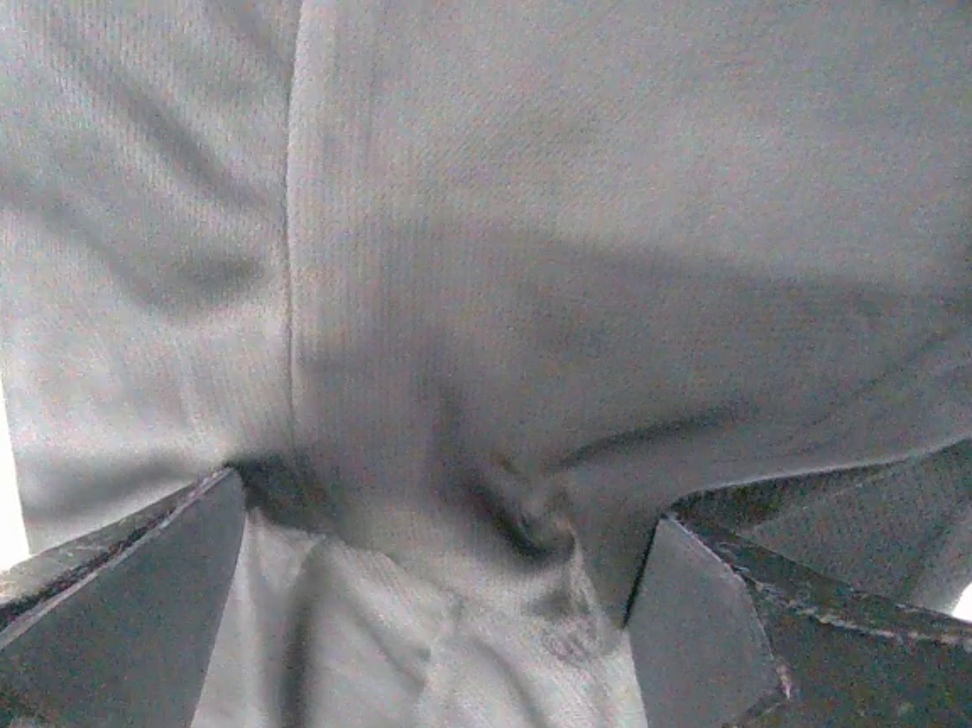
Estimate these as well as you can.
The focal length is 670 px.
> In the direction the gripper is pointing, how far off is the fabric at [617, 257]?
About 1.3cm.
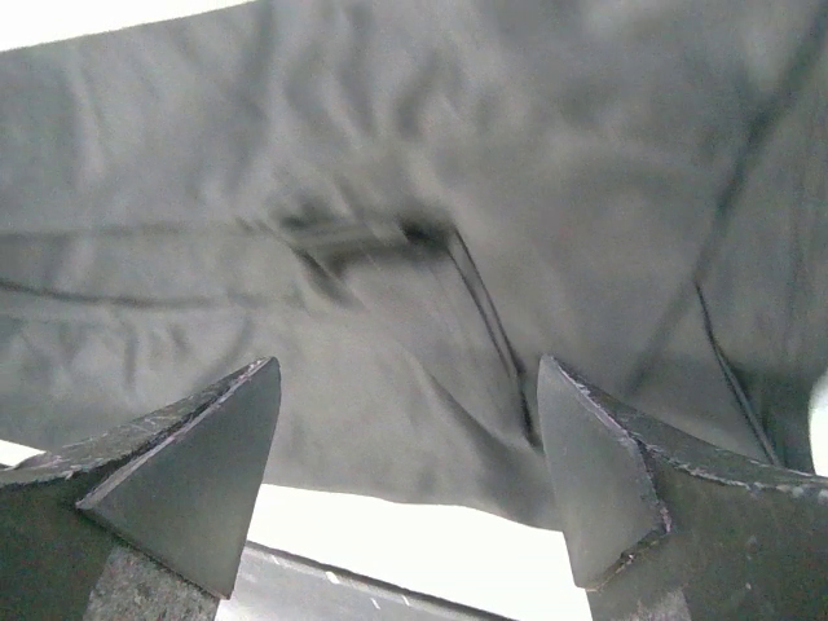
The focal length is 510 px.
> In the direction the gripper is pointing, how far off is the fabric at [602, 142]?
About 8.4cm.
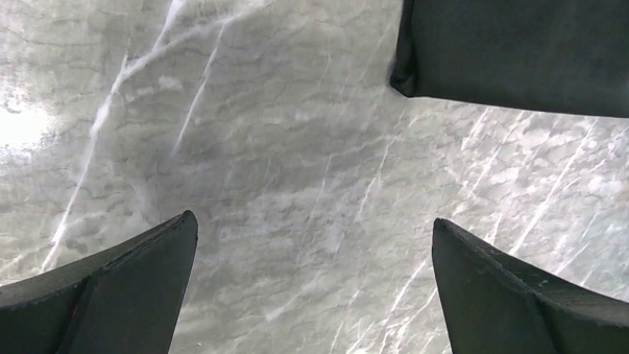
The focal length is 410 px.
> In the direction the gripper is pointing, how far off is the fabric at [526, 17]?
About 13.3cm.
